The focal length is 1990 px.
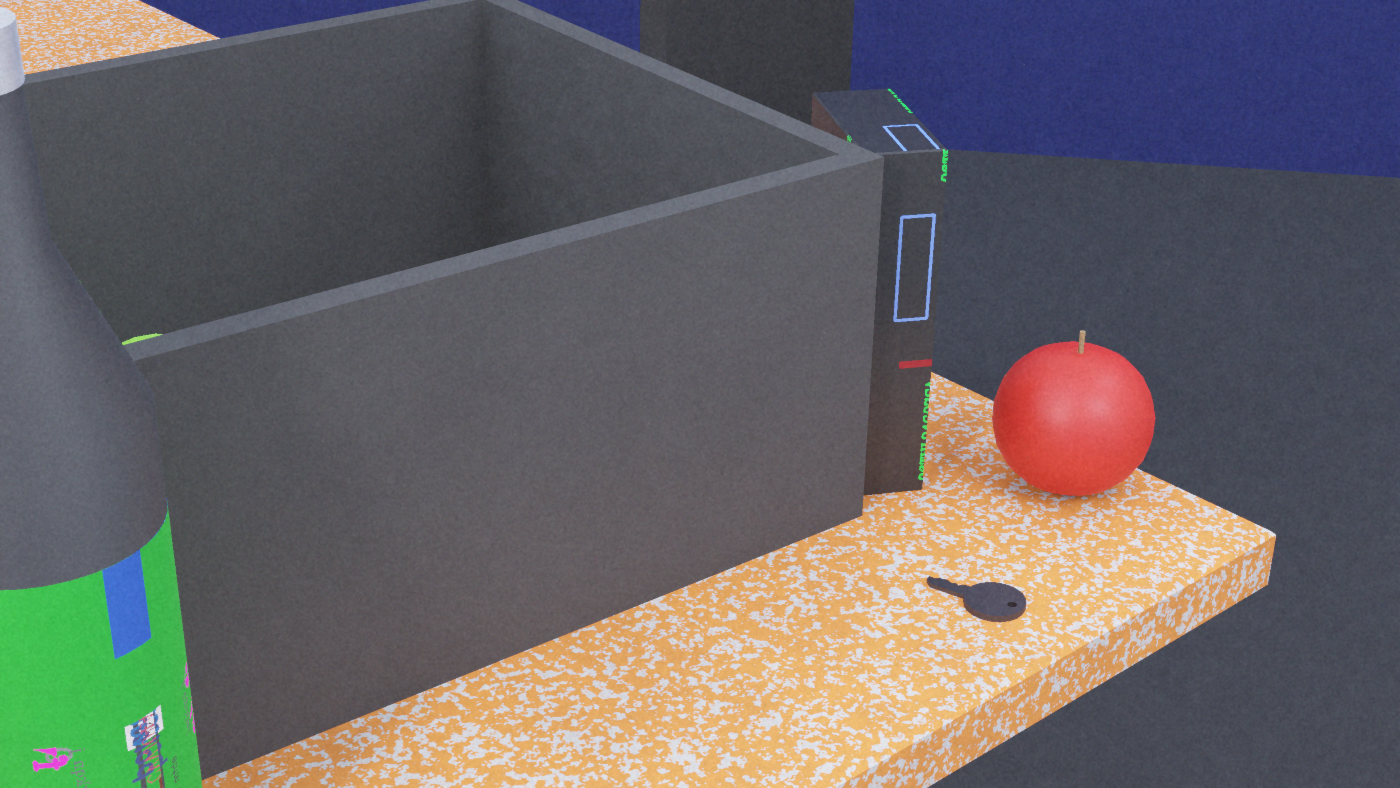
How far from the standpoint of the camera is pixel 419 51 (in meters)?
0.997

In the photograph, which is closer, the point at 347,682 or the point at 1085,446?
the point at 347,682

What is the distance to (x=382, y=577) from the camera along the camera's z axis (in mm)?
735

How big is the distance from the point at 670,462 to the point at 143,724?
10.62 inches

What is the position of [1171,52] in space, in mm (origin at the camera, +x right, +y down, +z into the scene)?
(795, -576, 3364)

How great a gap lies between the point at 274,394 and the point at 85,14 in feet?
3.238

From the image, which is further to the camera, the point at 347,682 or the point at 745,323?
the point at 745,323

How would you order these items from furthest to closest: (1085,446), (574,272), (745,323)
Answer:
(1085,446) > (745,323) > (574,272)

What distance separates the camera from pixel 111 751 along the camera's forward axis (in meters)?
0.589

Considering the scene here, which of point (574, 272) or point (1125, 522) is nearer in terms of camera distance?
point (574, 272)

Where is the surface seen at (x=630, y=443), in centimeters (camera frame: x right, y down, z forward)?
(-2.7, 2.0, 78.7)

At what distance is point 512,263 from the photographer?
717mm

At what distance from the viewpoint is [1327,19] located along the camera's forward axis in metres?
3.302

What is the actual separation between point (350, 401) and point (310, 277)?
1.071 ft

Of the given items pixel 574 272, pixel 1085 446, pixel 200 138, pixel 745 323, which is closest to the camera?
pixel 574 272

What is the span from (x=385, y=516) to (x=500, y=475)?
0.049m

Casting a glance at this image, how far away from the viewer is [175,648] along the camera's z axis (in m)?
0.604

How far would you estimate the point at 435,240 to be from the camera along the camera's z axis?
104.6cm

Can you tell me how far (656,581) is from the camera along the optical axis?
82.6cm

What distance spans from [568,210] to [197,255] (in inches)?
7.16

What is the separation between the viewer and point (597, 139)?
95.9 centimetres

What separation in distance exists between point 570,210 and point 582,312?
0.258 metres

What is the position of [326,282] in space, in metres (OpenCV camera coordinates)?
(-0.190, -0.057, 1.015)
